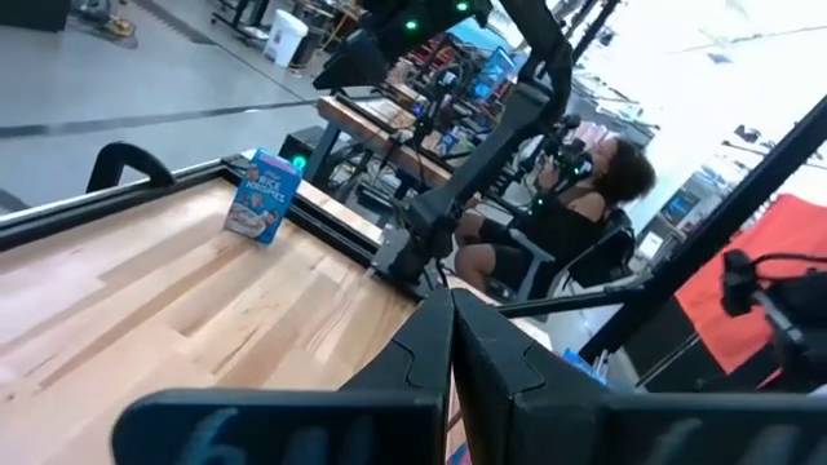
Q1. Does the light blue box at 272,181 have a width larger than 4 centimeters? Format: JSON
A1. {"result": true}

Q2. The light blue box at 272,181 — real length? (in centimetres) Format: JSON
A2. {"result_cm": 13.1}

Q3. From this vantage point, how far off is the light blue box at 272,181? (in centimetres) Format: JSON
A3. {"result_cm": 60.8}

